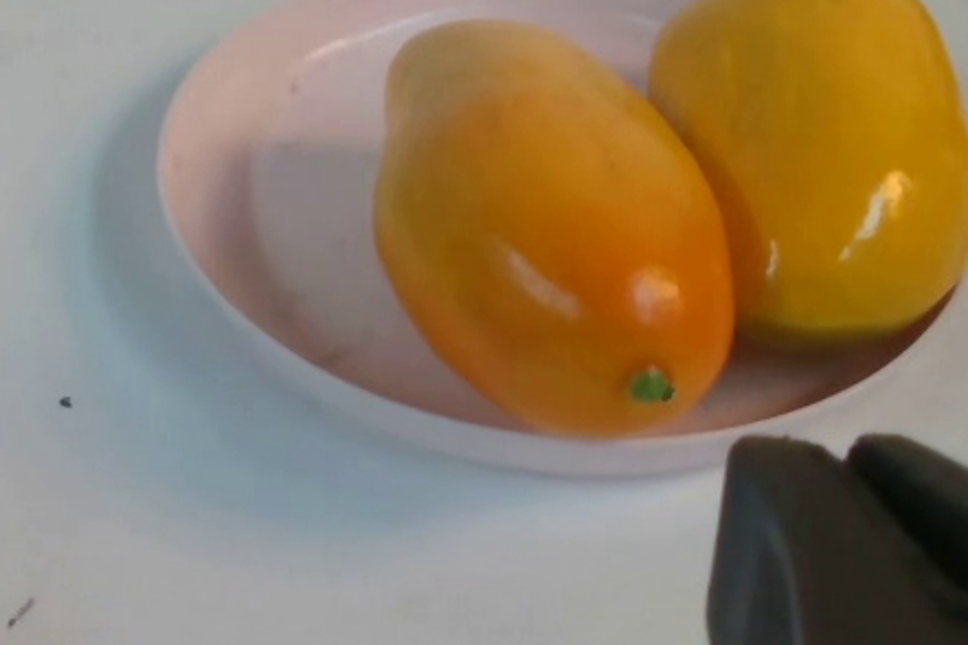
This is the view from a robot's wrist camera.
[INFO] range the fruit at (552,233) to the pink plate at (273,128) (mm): 129
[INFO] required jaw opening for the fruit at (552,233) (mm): 64
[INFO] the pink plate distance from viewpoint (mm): 345
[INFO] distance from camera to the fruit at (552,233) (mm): 231
